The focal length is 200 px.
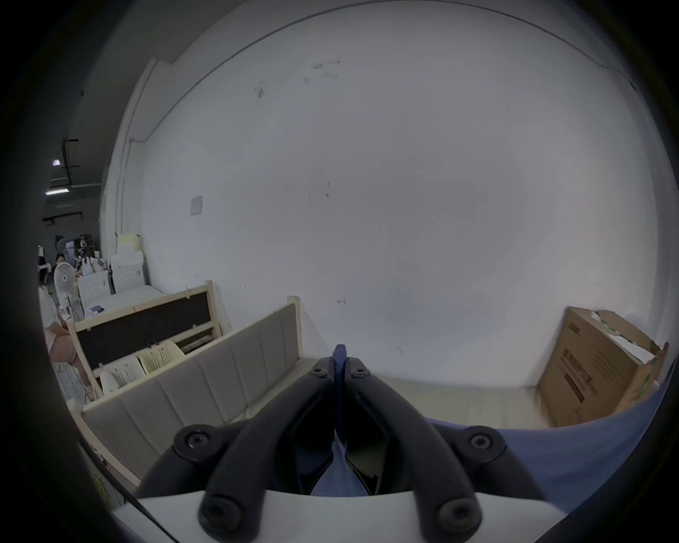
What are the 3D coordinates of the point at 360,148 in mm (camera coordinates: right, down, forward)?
(98, -600, 853)

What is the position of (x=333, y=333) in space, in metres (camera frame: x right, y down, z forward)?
(-0.038, 0.352, 1.103)

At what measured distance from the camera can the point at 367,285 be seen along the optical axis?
0.976 meters

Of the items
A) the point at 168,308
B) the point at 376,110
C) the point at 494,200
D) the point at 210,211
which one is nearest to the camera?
the point at 494,200

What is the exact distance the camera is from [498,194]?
0.655 metres

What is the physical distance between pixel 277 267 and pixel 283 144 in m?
0.754

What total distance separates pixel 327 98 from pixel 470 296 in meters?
1.284

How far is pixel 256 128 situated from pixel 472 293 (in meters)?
1.612

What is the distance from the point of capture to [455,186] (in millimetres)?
730

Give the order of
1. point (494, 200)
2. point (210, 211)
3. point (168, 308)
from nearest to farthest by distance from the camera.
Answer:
point (494, 200), point (168, 308), point (210, 211)

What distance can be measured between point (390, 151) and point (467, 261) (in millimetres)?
612

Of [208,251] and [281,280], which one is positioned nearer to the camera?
[281,280]

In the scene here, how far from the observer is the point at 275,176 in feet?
3.492

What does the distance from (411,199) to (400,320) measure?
0.578 meters

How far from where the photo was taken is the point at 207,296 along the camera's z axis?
4.621 ft

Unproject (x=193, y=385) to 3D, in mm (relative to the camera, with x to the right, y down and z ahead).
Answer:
(-511, 396, 500)

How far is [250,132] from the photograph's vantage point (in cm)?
107.8

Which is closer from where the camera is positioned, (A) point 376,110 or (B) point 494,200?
(B) point 494,200

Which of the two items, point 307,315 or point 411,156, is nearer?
point 411,156

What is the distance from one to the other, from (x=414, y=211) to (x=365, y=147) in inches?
15.41

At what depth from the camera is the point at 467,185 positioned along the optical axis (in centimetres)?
70.8

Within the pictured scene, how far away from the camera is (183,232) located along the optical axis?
1580 mm

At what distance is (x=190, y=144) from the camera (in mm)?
1388
